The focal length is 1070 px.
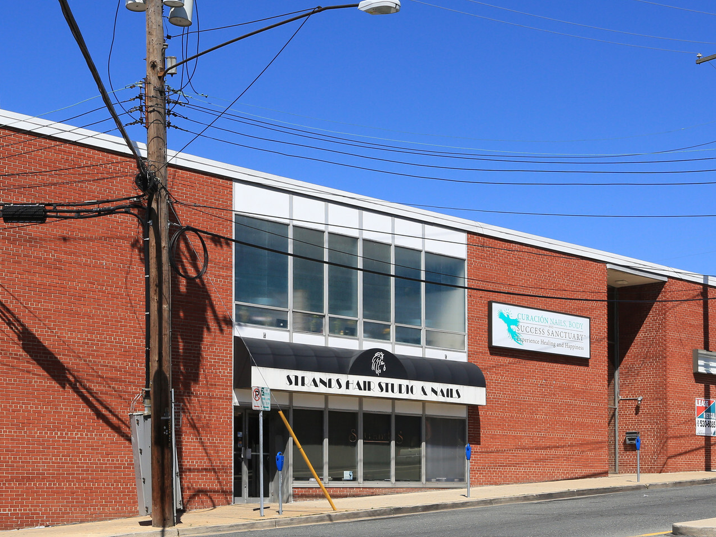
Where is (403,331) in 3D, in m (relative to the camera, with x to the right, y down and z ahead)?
(1.16, 1.62, 27.43)

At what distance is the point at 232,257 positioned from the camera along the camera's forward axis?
23.3m

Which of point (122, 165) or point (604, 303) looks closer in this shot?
point (122, 165)

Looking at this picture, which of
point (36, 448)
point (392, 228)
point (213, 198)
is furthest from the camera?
point (392, 228)

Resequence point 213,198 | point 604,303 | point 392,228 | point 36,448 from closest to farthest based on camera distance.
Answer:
point 36,448
point 213,198
point 392,228
point 604,303

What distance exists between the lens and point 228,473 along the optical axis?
898 inches

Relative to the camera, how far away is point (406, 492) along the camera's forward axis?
86.9ft

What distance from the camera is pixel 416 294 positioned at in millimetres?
27840

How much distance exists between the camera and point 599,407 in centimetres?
3347

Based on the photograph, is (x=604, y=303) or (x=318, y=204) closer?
(x=318, y=204)

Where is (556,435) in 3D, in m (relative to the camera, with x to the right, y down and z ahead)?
(5.87, 4.94, 31.72)

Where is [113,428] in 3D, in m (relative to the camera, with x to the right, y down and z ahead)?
(-4.74, 3.09, 20.62)

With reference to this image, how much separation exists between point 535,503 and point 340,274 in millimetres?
7024

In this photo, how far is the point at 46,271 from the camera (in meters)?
19.8

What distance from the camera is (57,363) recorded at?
19.7 m

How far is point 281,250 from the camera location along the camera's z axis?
24.5 meters

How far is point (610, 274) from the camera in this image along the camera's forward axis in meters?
35.3

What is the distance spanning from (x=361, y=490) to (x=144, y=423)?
7692 millimetres

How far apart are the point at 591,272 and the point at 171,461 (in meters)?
18.1

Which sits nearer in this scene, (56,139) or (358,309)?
(56,139)

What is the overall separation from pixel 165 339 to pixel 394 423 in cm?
938

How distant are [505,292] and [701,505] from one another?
35.3 feet

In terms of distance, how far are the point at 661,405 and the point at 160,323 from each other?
72.4 feet
